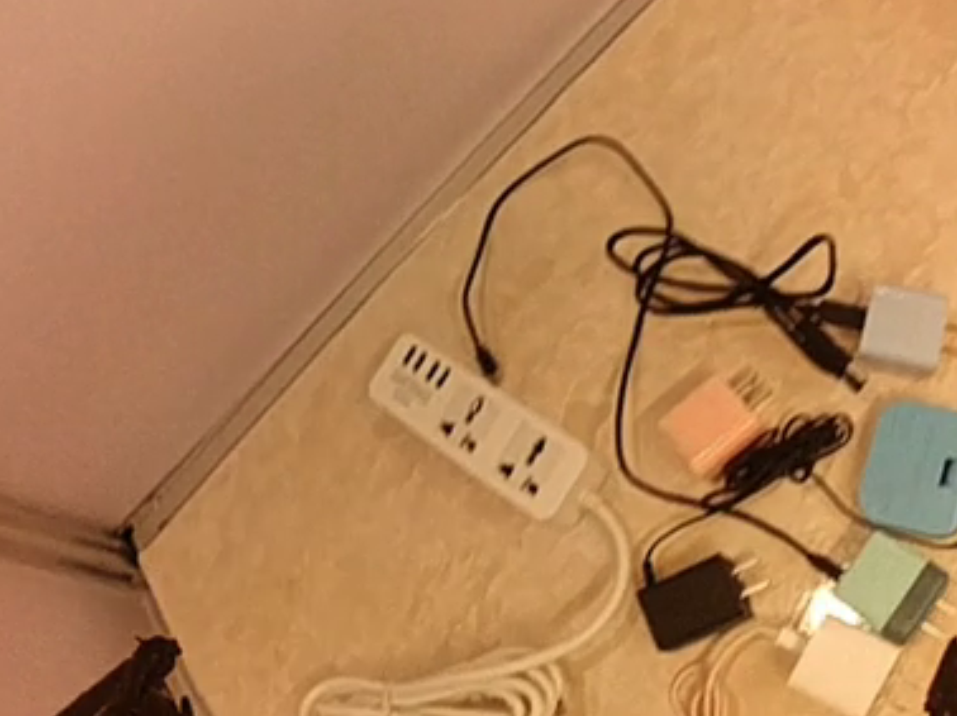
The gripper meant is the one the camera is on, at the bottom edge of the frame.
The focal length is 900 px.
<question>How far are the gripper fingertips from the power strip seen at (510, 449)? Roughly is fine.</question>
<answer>406 millimeters</answer>
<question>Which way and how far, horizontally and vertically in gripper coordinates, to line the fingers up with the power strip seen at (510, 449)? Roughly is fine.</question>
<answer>left by 19 millimeters, then down by 223 millimeters</answer>
